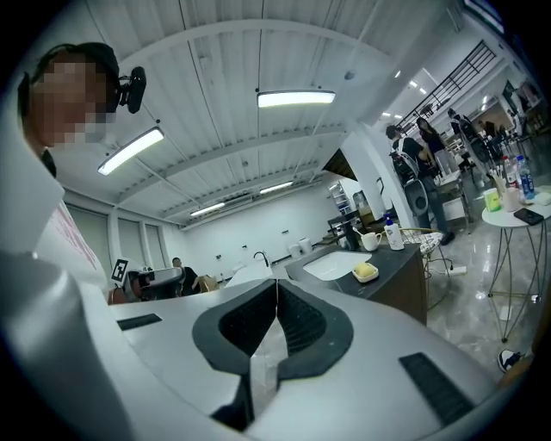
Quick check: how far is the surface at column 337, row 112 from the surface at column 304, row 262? Roughly 9.8 feet.
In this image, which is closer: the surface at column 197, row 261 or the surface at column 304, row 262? The surface at column 304, row 262.
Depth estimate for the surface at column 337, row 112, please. Roughly 7.0 feet.
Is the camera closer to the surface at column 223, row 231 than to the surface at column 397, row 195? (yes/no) No.
